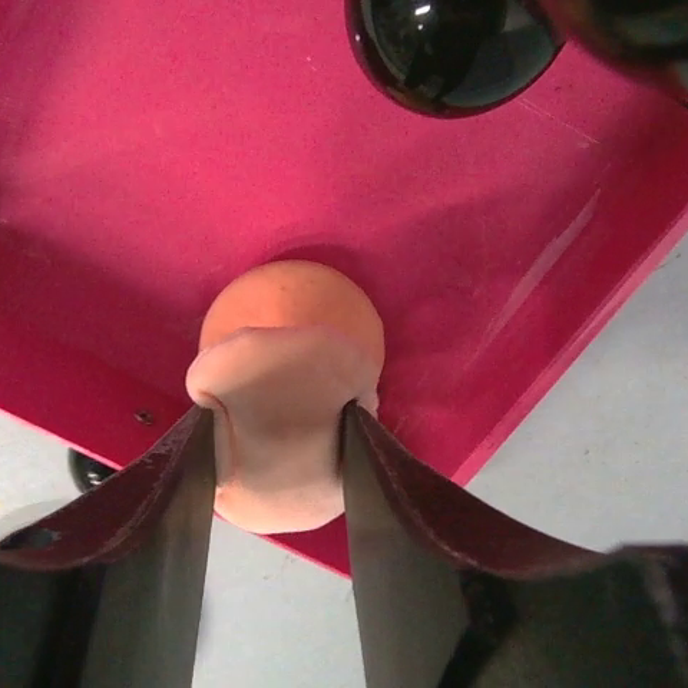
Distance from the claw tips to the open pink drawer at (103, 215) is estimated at 0.077 meters.
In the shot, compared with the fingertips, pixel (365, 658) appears lower.
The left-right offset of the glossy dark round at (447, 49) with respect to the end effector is 0.023 meters to the right.
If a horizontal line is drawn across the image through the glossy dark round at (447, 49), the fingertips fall below it.
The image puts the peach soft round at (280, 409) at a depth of 0.143 meters.
